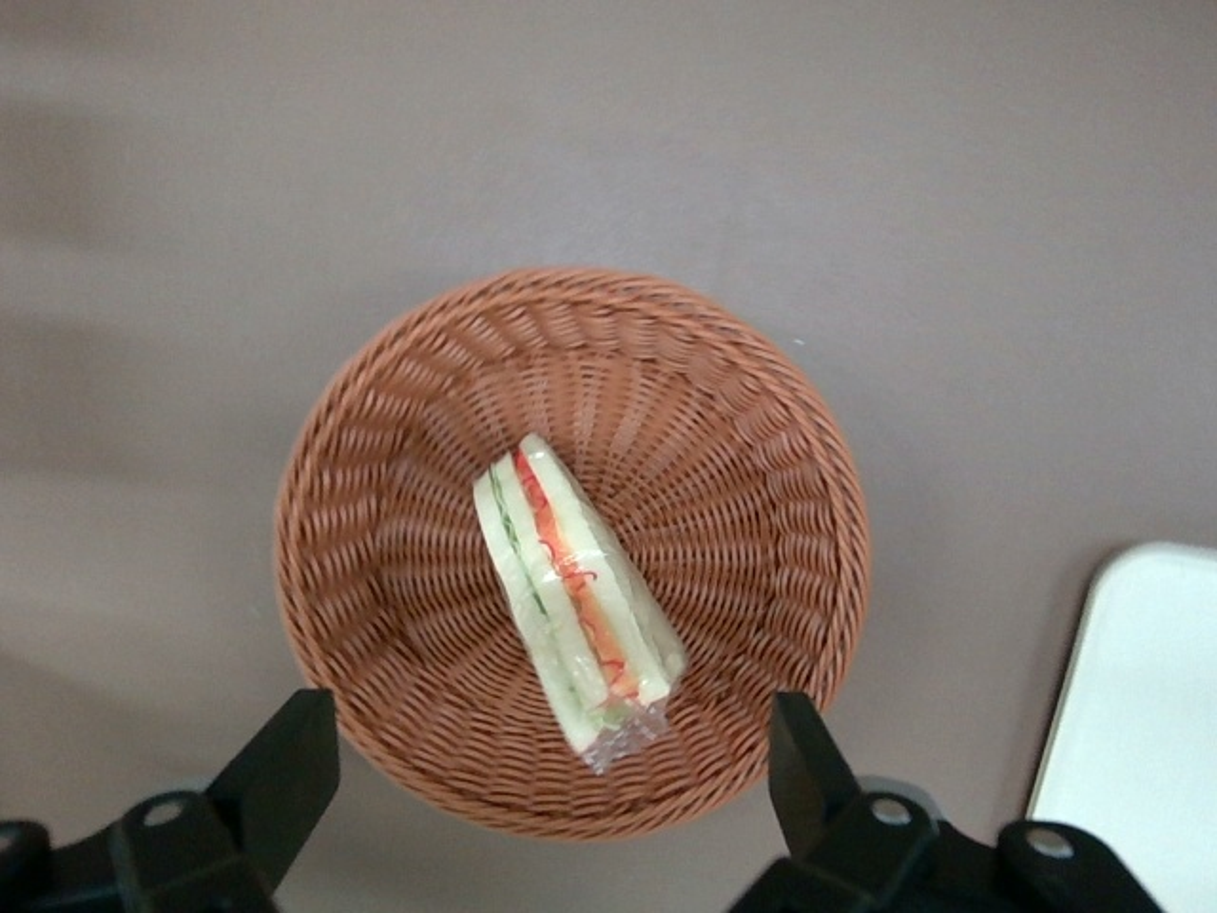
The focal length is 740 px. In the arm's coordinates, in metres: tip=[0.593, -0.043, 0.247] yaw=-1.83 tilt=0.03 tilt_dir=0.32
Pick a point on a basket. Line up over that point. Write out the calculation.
Basket: pixel (708, 451)
Spot straight below the gripper: (591, 528)
Offset right in the picture ≈ 0.060 m
Offset up in the picture ≈ 0.027 m
Picture right, in the arm's axes = (cos(yaw), sin(yaw)) = (cos(-1.83), sin(-1.83)) = (-0.256, -0.967)
Picture up, in the arm's axes = (-sin(yaw), cos(yaw)) = (0.967, -0.256)
Move = offset right × picture right + offset up × picture up = 0.060 × (-0.256, -0.967) + 0.027 × (0.967, -0.256) = (0.011, -0.065) m
Goal = tip + move = (0.593, -0.043) + (0.011, -0.065) = (0.604, -0.108) m
Length of the move = √(0.011² + (-0.065)²) = 0.066 m
Already lined up (within 0.02 m)? 0.066 ≥ 0.02, so no
